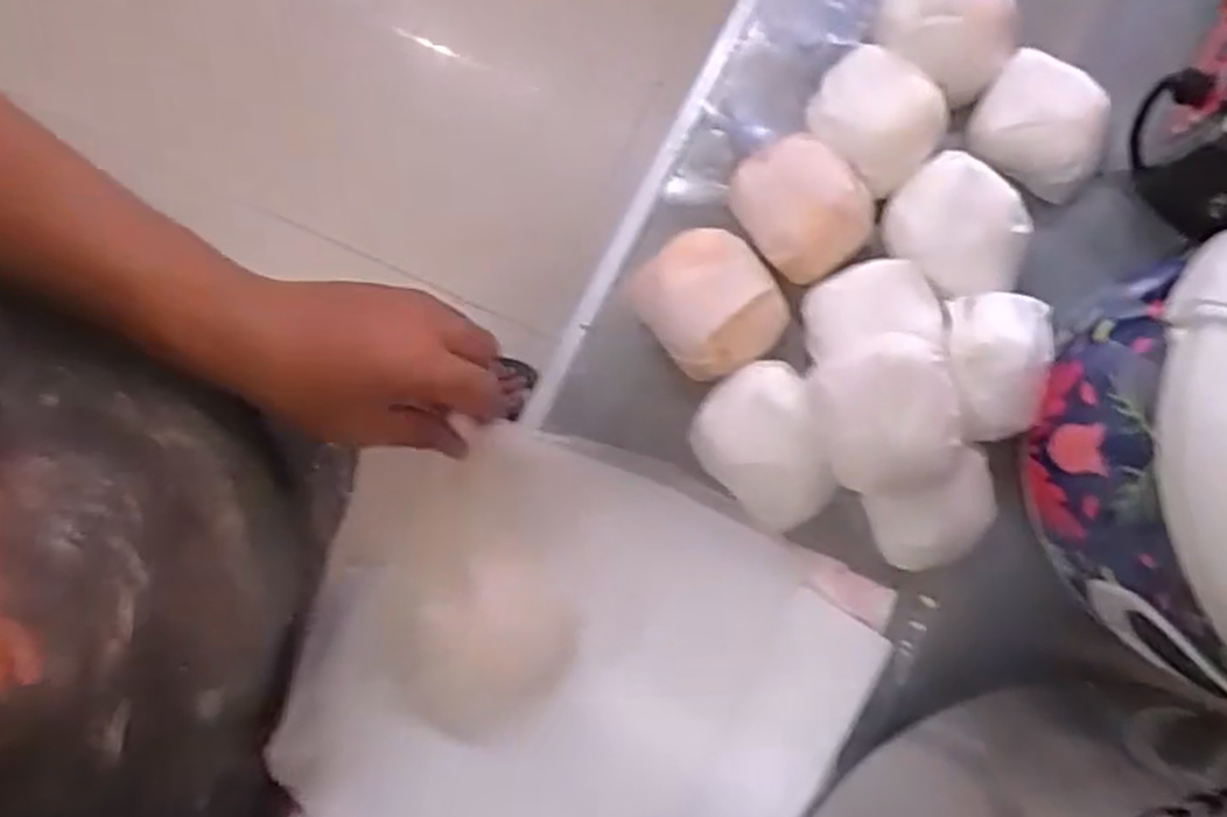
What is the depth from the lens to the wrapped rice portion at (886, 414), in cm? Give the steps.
Edges: (870, 336), (906, 489)
Physical size across the view: about 8.5 cm
Apparent size = sqrt((906 - 870)^2 + (489 - 336)^2) = 157 px
Focal length: about 920 px
Distance from the camera = focal length * physical size / apparent size = 920 * 8.5 / 157 = 49.8 cm
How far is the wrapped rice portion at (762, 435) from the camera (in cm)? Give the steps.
Edges: (725, 378), (810, 520)
Physical size across the view: about 9.7 cm
Apparent size = sqrt((810 - 725)^2 + (520 - 378)^2) = 165 px
Distance from the camera = focal length * physical size / apparent size = 920 * 9.7 / 165 = 54.1 cm
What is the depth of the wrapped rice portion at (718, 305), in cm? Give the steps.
Edges: (665, 243), (759, 359)
Physical size across the view: about 9.0 cm
Apparent size = sqrt((759 - 665)^2 + (359 - 243)^2) = 149 px
Distance from the camera = focal length * physical size / apparent size = 920 * 9.0 / 149 = 55.6 cm
